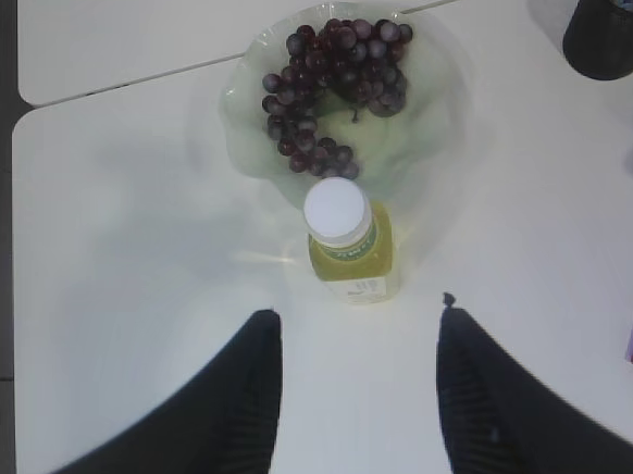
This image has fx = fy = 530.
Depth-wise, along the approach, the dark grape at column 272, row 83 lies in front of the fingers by 0.427 m.
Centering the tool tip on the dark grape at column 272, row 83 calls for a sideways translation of 0.079 m left.
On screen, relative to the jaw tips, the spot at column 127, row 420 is lower.
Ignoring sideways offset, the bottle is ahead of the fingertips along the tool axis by 0.201 m.
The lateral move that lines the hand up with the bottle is 0.002 m left.
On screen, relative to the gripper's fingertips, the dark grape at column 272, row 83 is higher.
